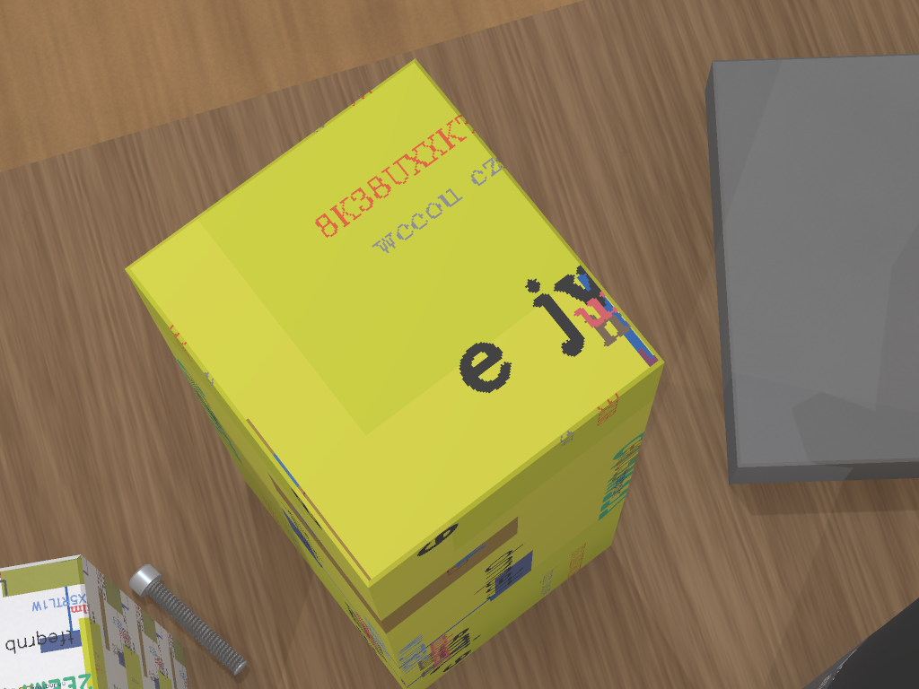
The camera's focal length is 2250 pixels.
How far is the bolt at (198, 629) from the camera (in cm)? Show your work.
True size ~ 3.7 cm
Opposite edges: (136, 572), (242, 669)
Size in pixels = sqrt((242 - 136)**2 + (669 - 572)**2) = 144 px
Depth = focal length * true size / size in pixels = 2250 * 3.7 / 144 = 57.8 cm
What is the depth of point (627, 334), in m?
0.40
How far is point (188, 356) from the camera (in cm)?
41.2
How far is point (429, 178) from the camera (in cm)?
41.0
